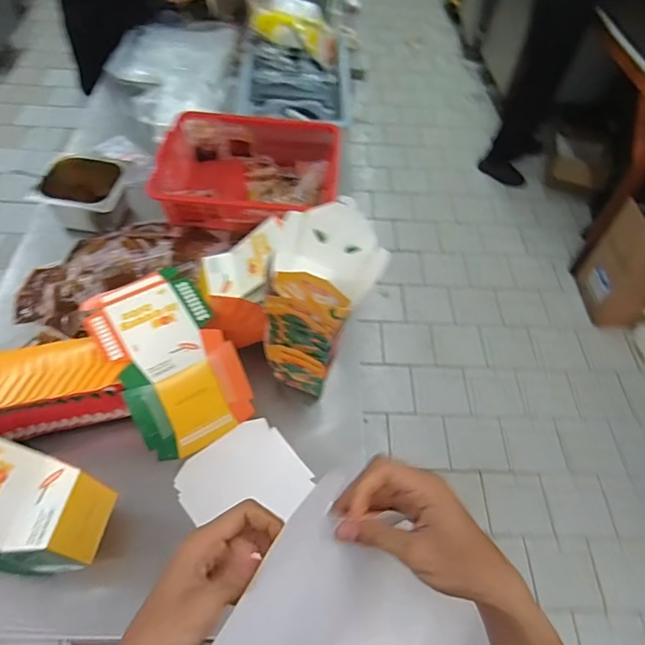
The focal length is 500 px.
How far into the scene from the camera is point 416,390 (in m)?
1.885

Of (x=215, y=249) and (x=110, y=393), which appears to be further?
(x=215, y=249)

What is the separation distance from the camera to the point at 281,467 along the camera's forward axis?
805 millimetres

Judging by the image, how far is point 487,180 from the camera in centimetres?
269.0

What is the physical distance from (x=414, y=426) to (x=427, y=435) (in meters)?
0.053

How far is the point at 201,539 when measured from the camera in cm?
34.9

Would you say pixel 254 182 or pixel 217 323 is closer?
pixel 217 323

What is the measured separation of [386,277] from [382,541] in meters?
1.893

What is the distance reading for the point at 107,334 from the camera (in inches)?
29.89

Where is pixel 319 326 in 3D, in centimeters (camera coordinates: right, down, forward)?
(-0.4, 0.5, 66.9)

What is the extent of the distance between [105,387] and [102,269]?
0.305 m

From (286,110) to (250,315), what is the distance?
2.450 feet

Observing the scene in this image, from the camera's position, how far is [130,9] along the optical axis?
160.8 centimetres

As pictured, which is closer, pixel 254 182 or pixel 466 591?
pixel 466 591

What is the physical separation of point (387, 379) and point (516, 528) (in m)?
0.662

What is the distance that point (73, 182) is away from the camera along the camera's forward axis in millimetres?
1063

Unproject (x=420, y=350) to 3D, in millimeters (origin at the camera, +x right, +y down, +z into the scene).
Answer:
(387, 113, 1968)

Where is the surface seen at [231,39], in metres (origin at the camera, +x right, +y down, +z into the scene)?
(-0.284, -0.888, 1.555)

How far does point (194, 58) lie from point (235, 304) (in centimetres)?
104.5

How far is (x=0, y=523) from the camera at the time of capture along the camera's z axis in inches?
21.88

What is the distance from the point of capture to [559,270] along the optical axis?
235.0 cm

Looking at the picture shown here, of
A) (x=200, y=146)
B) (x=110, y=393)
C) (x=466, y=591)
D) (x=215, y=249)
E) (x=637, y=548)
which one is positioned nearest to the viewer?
(x=466, y=591)

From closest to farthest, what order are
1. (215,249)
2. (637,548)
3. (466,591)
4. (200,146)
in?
(466,591) < (215,249) < (200,146) < (637,548)
